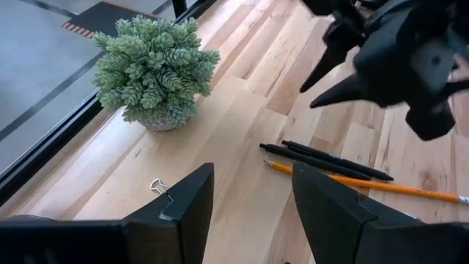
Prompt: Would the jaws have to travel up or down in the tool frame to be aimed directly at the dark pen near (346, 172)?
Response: down

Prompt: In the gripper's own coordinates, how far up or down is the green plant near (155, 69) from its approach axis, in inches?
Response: 1.3 inches up

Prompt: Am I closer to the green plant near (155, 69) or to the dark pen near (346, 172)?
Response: the green plant

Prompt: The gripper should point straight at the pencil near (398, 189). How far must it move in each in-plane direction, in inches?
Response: 7.4 inches to the right, 4.2 inches down

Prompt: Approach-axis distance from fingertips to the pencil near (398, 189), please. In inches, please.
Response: 5.9 inches

